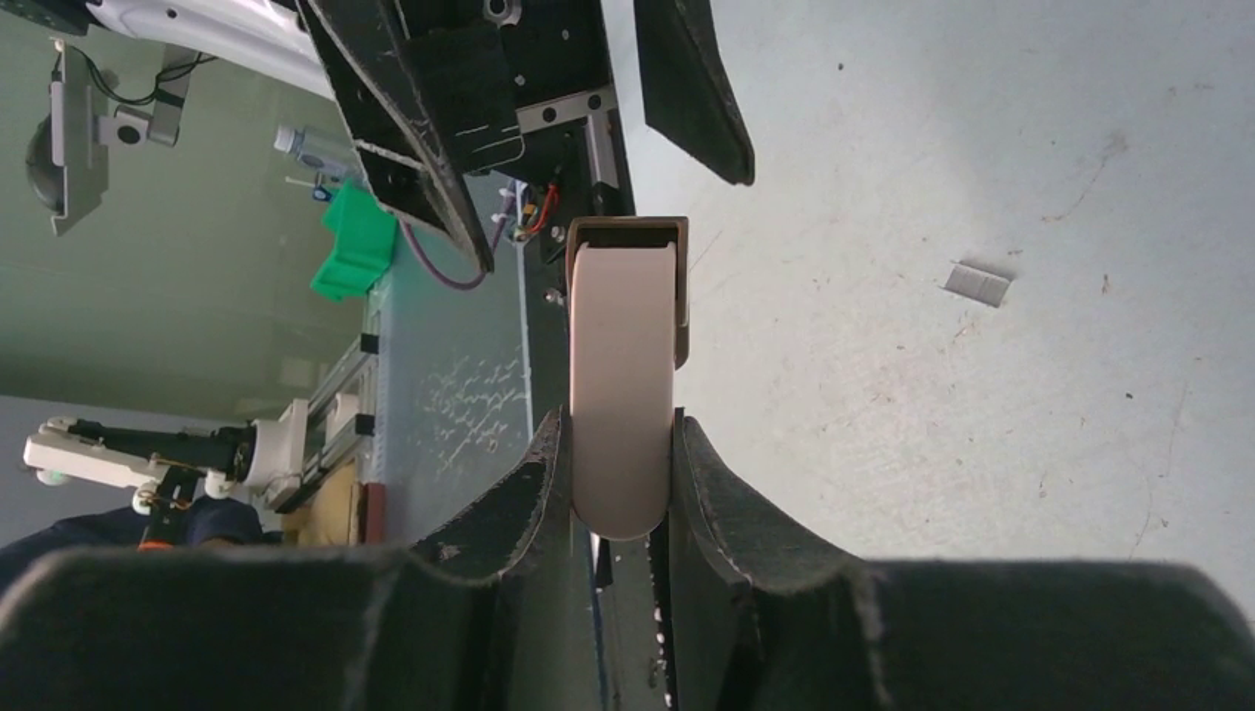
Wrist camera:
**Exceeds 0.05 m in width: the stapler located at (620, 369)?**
Nope

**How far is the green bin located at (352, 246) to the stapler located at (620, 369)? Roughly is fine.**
My estimate is 0.87 m.

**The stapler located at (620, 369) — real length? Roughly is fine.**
Somewhere around 0.07 m.

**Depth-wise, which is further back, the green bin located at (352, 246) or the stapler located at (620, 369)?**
The green bin, it's more distant.

